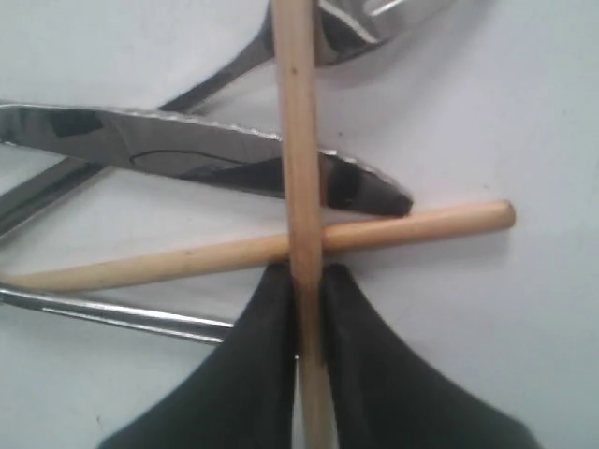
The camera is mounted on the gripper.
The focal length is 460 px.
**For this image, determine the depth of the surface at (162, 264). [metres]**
0.122 m

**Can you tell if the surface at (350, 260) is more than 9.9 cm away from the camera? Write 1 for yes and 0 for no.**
1

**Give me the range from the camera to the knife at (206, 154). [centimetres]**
10.9 cm

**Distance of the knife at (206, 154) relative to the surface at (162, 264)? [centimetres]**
3.3 cm

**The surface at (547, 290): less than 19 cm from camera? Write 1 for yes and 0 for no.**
1

